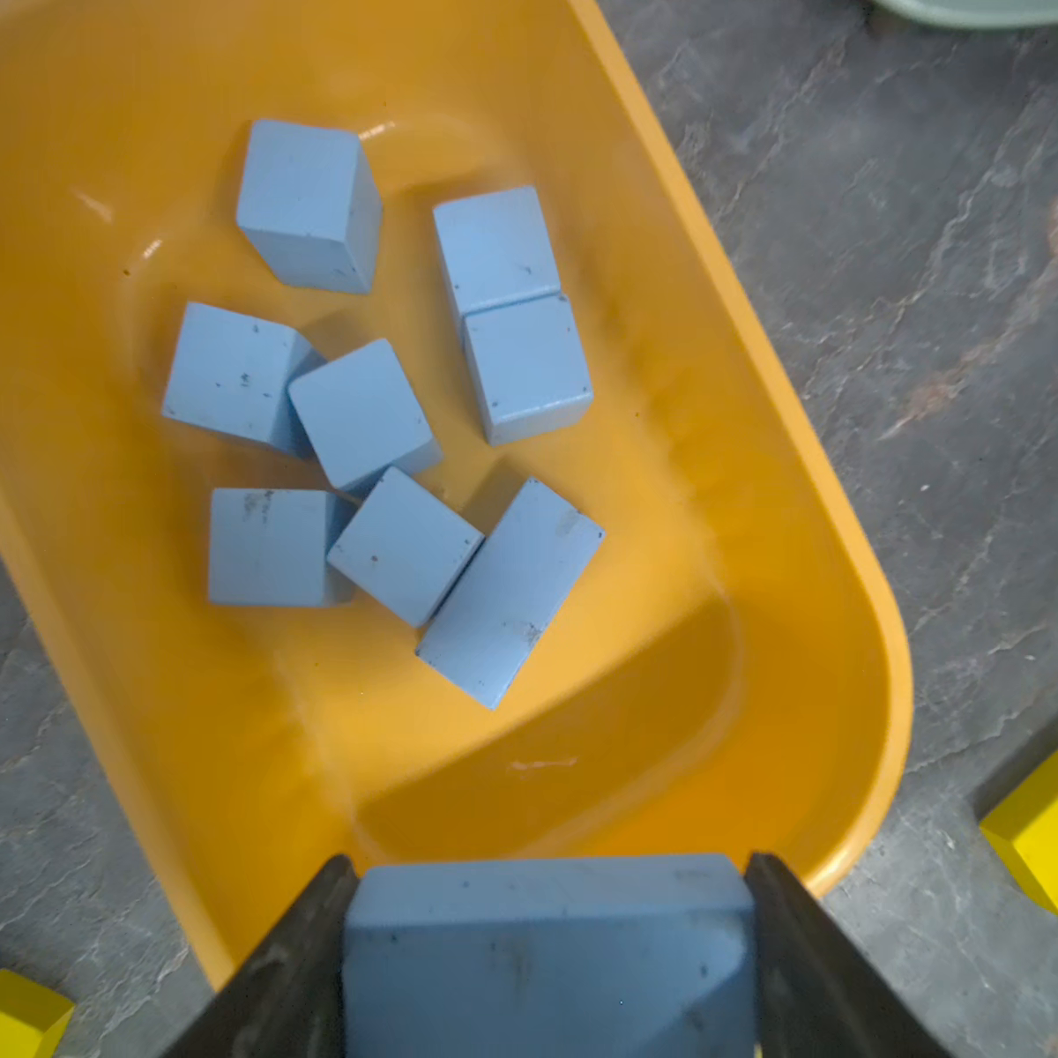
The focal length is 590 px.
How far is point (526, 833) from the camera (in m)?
0.19
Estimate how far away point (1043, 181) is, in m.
0.21
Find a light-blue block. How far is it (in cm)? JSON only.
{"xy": [547, 953], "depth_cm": 8.1}
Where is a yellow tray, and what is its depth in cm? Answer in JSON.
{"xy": [836, 587], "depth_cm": 14.7}
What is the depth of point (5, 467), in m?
0.13
